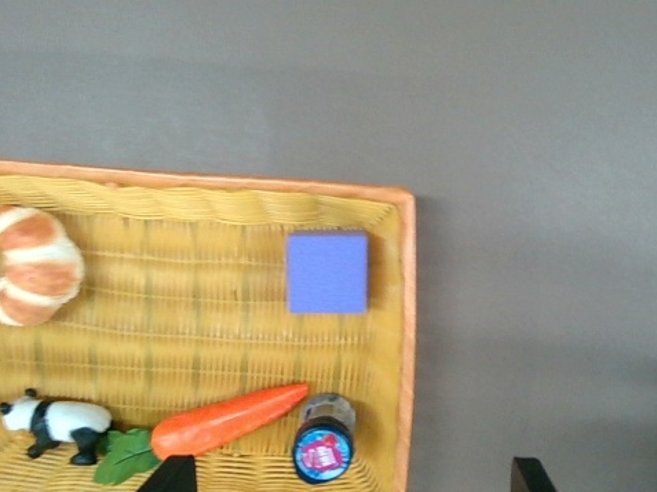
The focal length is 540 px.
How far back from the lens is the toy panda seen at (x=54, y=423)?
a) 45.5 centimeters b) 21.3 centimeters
a
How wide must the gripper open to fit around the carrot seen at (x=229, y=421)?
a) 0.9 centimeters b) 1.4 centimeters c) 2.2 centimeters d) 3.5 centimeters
d
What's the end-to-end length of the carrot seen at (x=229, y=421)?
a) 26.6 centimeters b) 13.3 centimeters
b
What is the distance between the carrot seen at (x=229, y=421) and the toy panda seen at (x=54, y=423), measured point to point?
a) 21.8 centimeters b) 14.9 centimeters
b
